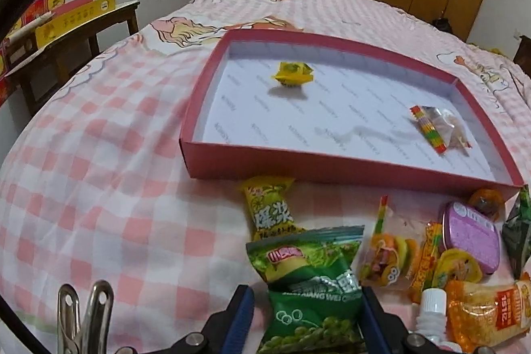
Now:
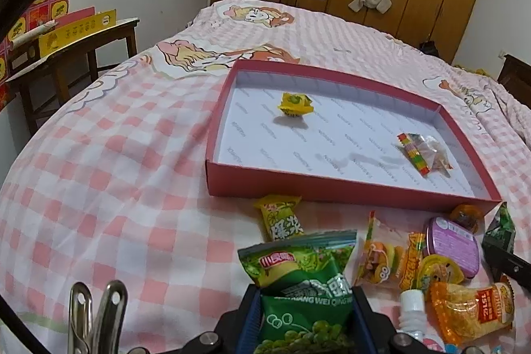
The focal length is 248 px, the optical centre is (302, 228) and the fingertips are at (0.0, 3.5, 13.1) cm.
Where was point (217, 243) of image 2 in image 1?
[197, 233]
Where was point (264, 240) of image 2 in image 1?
[249, 230]
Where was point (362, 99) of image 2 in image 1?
[369, 68]
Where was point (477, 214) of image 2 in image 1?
[499, 200]
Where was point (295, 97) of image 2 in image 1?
[292, 65]
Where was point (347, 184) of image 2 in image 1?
[350, 162]
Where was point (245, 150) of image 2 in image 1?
[234, 125]
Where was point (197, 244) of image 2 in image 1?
[175, 234]
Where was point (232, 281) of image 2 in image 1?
[211, 278]
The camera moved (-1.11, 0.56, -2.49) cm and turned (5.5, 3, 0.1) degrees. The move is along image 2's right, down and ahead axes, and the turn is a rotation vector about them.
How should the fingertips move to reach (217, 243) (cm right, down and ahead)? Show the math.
In image 1: (197, 233)
Lens distortion: too large to triangulate
Depth by eye ≈ 14.6 cm
Right of the camera ≈ -5.2 cm
Down from the camera ≈ 0.9 cm
Offset = (right, down, depth) − fingertips = (-5.2, 0.9, 14.6) − (0.0, 3.5, 13.1) = (-5.2, -2.6, 1.5) cm
Is that point where the fingertips would close? no
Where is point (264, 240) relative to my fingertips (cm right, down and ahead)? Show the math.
In image 1: (249, 230)
Lens distortion: small
Corrected for the turn = (249, 230) rotated by (-5.5, -3, -0.1) degrees = (235, 254)
Disparity in x = 235 − 264 = -29 px
Pixels from centre = 235 − 302 = -67 px
Depth = (focal length × move right − pixels from centre × move ahead) / disparity = (248 × (-1.11) − (-67) × (-2.49)) / (-29) = (-275.28 − 166.83) / (-29) = -442.11 / (-29) = 15.2 cm
Right of the camera = (x − centre x) × depth / focal length = (264 − 302) × 15.2 / 248 = -2.3 cm
Down from the camera = (y − centre y) × depth / focal length = (240 − 228) × 15.2 / 248 = 0.7 cm
Offset = (right, down, depth) − fingertips = (-2.3, 0.7, 15.2) − (0.0, 3.5, 13.1) = (-2.3, -2.8, 2.1) cm
Is that point where the fingertips would close? no
